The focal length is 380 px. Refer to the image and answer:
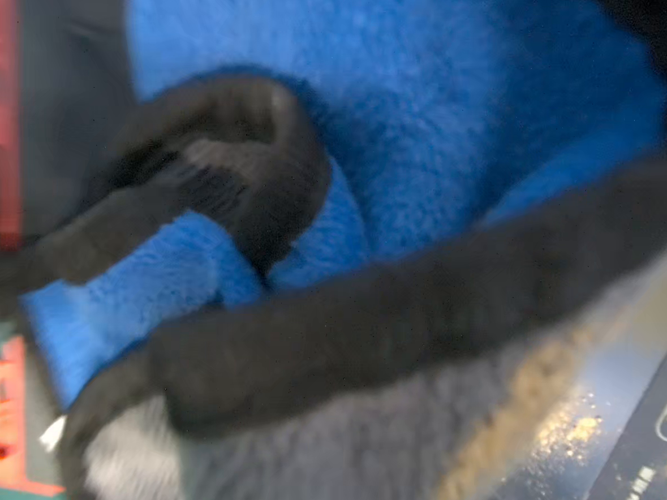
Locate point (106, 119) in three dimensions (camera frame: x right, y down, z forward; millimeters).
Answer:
(-57, -30, 89)

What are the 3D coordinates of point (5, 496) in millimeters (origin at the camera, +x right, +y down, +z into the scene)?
(-116, 81, 118)

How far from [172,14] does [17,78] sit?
4.3cm

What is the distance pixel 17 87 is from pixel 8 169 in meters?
0.019

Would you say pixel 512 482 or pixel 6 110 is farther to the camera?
pixel 512 482

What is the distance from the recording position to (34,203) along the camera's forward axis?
0.304 ft

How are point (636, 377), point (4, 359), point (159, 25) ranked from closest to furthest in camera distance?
point (159, 25)
point (4, 359)
point (636, 377)

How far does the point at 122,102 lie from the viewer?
0.088 m

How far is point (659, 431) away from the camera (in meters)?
0.133

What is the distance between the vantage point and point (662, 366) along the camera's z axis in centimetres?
12.7

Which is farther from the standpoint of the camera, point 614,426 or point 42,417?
point 614,426

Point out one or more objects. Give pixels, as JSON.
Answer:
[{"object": "cloth", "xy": [421, 89]}]

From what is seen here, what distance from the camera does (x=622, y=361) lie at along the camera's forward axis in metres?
0.125

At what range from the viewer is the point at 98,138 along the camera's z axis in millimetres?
90

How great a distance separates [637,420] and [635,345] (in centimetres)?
2.6

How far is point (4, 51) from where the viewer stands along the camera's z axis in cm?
8.3

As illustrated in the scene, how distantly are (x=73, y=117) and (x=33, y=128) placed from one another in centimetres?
1.1

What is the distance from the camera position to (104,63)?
86 mm
